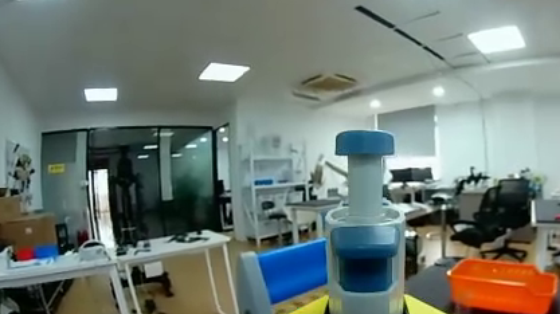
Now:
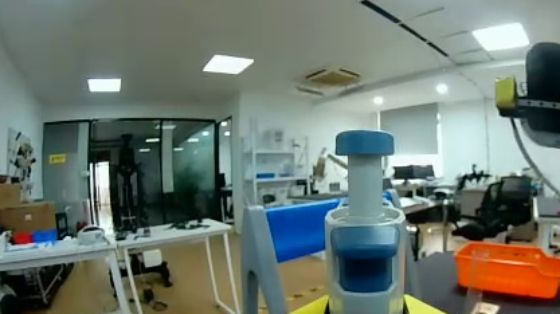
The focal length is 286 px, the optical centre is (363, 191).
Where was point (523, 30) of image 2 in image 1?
[518, 32]
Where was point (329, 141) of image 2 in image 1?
[327, 145]
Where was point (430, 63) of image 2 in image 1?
[426, 67]
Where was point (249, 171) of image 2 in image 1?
[247, 177]
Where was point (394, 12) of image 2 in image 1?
[388, 17]
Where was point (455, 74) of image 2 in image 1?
[452, 77]
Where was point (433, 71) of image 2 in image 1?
[429, 75]
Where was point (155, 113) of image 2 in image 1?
[152, 121]
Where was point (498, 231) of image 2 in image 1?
[497, 235]
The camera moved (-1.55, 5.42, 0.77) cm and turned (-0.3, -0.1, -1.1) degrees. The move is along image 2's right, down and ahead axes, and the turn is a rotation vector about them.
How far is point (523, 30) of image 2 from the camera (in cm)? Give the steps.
Same point in image 1: (518, 32)
Lens distortion: too large to triangulate
Estimated depth ≈ 240.6 cm
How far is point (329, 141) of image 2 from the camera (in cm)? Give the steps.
Same point in image 1: (327, 145)
Lens distortion: small
Without the rotation = (327, 145) rotated by (0.3, 0.1, 1.1) degrees = (328, 143)
Parallax in y = 143 - 141 = 2 px, too small to triangulate
Estimated depth ≈ 599.3 cm
